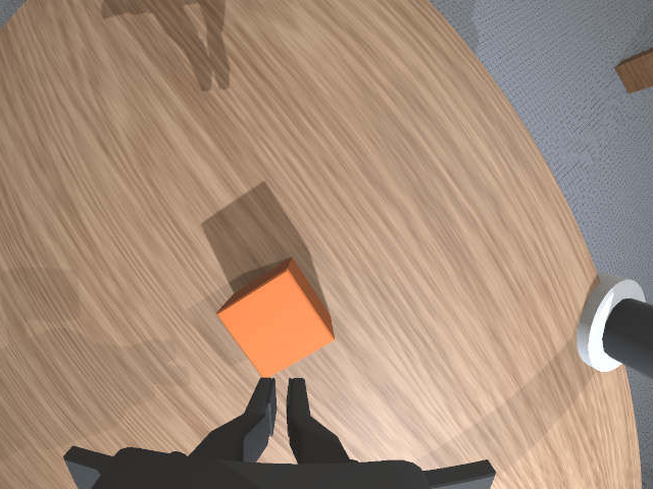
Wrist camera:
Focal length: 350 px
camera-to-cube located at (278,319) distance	18.7 cm
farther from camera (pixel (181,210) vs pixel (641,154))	pixel (641,154)
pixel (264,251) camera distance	23.2 cm
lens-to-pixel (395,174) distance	23.1 cm
